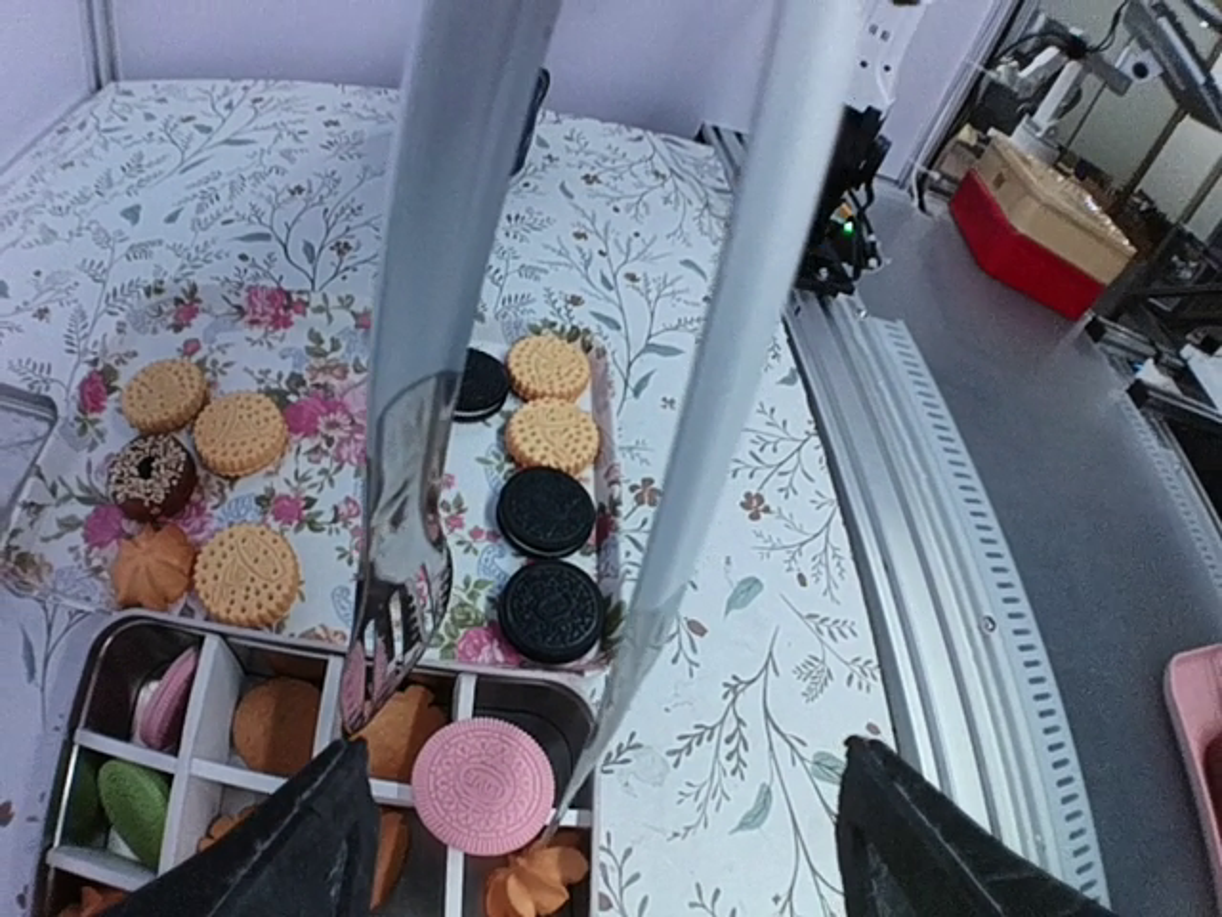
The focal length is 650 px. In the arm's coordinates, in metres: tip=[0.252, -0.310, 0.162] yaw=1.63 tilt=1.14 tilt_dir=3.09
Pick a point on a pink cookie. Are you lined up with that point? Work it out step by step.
Pink cookie: pixel (482, 774)
Going straight down, the gripper lands at: (522, 833)
Gap right in the image: about -0.014 m
Gap up in the image: about 0.018 m
Image right, in the arm's axes = (cos(yaw), sin(yaw)) = (cos(1.63), sin(1.63)) = (-0.059, 0.998)
Image up, in the arm's axes = (-sin(yaw), cos(yaw)) = (-0.998, -0.059)
Move = gap right * image right + gap up * image up = -0.014 * (-0.059, 0.998) + 0.018 * (-0.998, -0.059) = (-0.017, -0.015) m
Goal = tip + move = (0.252, -0.310) + (-0.017, -0.015) = (0.235, -0.325) m
Length of the move = sqrt((-0.017)^2 + (-0.015)^2) = 0.023 m
Lined up (within 0.02 m)? 0.023 >= 0.02, so no
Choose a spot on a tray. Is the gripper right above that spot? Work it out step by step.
Tray: pixel (231, 660)
Going straight down, the gripper lands at: (522, 833)
Gap right in the image: about -0.109 m
Gap up in the image: about 0.050 m
Image right, in the arm's axes = (cos(yaw), sin(yaw)) = (cos(1.63), sin(1.63)) = (-0.059, 0.998)
Image up, in the arm's axes = (-sin(yaw), cos(yaw)) = (-0.998, -0.059)
Move = gap right * image right + gap up * image up = -0.109 * (-0.059, 0.998) + 0.050 * (-0.998, -0.059) = (-0.043, -0.112) m
Goal = tip + move = (0.252, -0.310) + (-0.043, -0.112) = (0.209, -0.422) m
Length of the move = sqrt((-0.043)^2 + (-0.112)^2) = 0.120 m
Lined up (within 0.02 m)? 0.120 >= 0.02, so no
